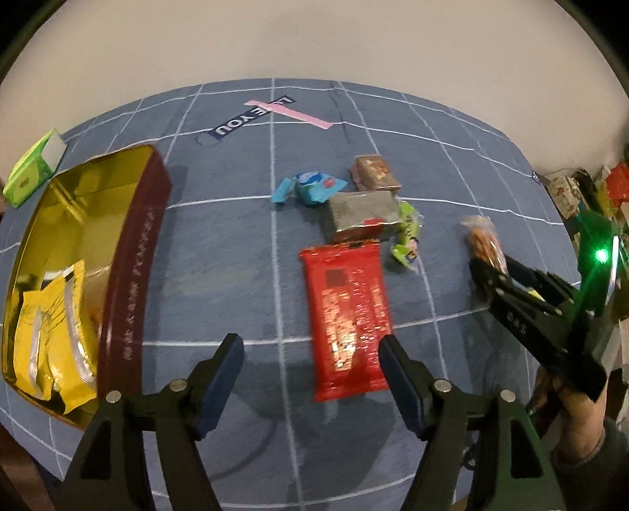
Please give distance of the pink strip at <290, 111> from the green packet at <406, 235>. Tell me briefly.
Around 9.0 inches, point to point.

Is the maroon toffee tin at <133, 275> more remote from the camera than the dark label at <251, 118>? Return a boolean.
false

At what distance from the camera does the pink strip at <290, 111> appear? Tell me briefly.
Approximately 10.7 inches.

Can you tell me which is farther away, the green packet at <406, 235> or the long red packet at <346, 318>? Answer in a sentence.
The green packet is deeper.

Could you work out the distance between the dark label at <251, 118> and the brown packet at <373, 171>? Tell me briefly.
approx 7.0 inches

Of the grey packet at <362, 210> and the brown packet at <373, 171>, which sits deeper in the scene? Tell me briefly.
Farther: the brown packet

